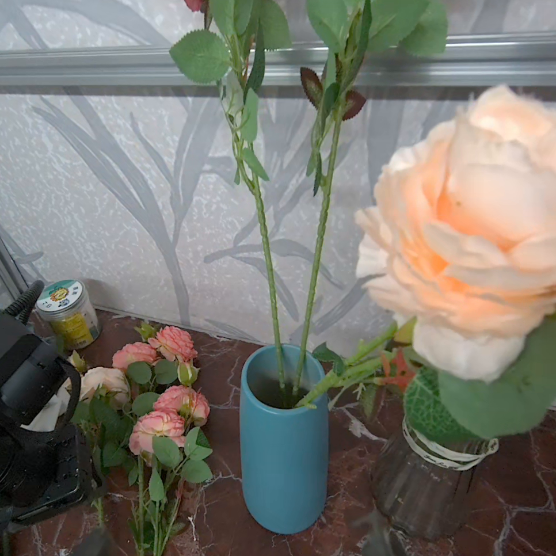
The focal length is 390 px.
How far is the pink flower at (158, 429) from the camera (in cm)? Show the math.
Physical size ≈ 6.9 cm
Opposite edges: (130, 435), (184, 425)
Size in pixels = √((184 − 130)² + (435 − 425)²) = 55 px
Distance = focal length × physical size ÷ size in pixels = 390 × 6.9 ÷ 55 = 48.9 cm
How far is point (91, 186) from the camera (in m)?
0.599
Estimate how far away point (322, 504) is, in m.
0.435
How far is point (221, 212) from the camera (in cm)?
54.8
